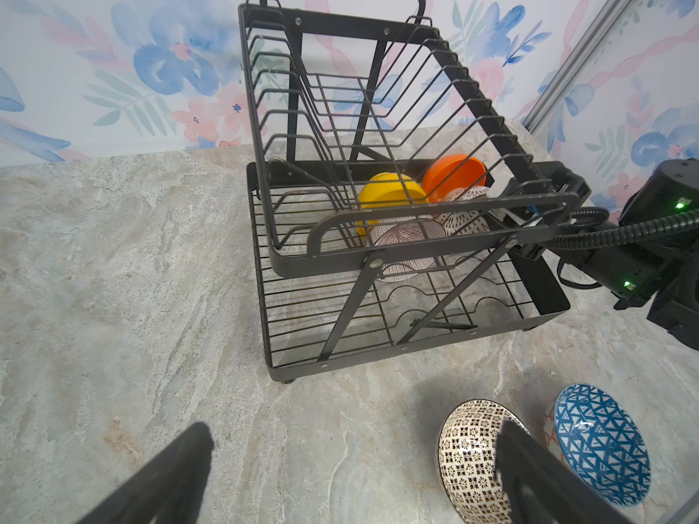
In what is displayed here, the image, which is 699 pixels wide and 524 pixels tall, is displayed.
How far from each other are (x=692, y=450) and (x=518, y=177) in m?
0.503

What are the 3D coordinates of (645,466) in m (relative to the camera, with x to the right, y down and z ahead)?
(0.339, 0.219, 0.323)

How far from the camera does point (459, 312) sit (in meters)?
0.445

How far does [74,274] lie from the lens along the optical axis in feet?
1.207

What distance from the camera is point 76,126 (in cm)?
43.1

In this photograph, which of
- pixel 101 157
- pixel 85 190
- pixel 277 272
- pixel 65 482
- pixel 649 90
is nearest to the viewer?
pixel 277 272

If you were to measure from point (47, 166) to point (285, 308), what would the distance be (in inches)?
15.83

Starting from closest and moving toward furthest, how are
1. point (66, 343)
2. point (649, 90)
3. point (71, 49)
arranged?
point (66, 343) → point (71, 49) → point (649, 90)

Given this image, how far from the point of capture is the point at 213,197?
1.525ft

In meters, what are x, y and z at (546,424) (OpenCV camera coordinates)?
(0.238, 0.183, 0.344)

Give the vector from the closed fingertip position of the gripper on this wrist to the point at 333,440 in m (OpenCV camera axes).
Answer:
(-0.018, 0.137, 0.235)

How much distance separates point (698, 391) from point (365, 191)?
2.008ft

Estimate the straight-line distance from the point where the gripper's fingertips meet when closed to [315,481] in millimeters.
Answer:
272

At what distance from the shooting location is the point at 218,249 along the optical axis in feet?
1.385

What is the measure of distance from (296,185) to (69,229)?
0.305 meters

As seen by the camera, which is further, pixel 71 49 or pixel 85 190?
pixel 85 190

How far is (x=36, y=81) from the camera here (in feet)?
1.244

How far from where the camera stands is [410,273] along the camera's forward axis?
442 mm

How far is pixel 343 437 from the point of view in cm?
33.1

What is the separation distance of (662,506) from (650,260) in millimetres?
324

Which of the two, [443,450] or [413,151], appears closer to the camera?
[443,450]

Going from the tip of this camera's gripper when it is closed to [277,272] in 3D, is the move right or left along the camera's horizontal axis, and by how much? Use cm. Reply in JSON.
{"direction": "left", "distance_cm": 3.9}

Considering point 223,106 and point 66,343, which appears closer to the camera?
point 66,343

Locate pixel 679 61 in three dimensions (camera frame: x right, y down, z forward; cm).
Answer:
(61.3, -34.8, 54.1)

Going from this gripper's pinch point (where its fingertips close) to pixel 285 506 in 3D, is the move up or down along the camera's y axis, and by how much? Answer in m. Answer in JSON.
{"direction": "down", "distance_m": 0.178}

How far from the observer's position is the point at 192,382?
33.2 centimetres

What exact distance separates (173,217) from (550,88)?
87.9cm
